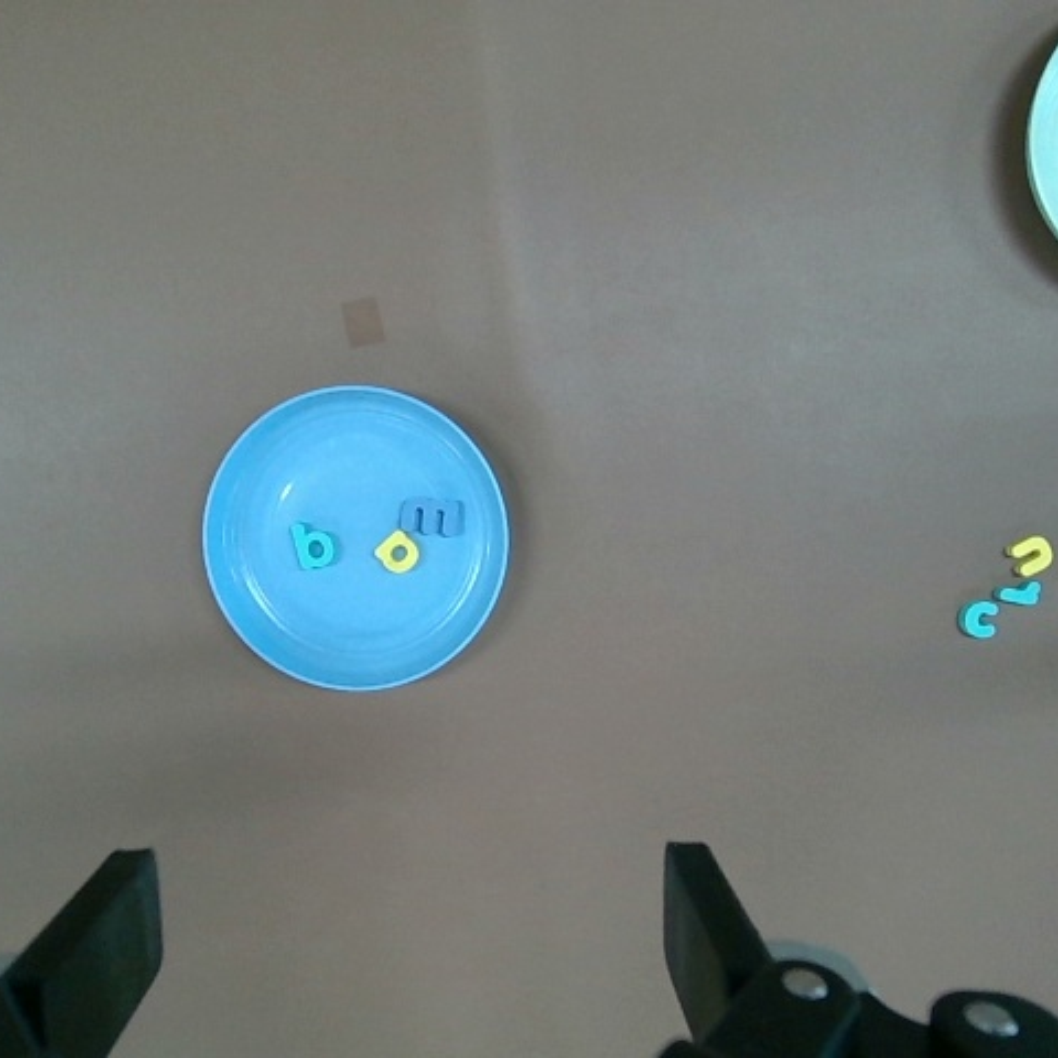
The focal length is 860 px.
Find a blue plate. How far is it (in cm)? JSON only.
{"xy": [353, 629], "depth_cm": 57.6}
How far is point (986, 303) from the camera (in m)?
0.558
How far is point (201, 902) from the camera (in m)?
0.601
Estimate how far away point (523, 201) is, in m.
0.555
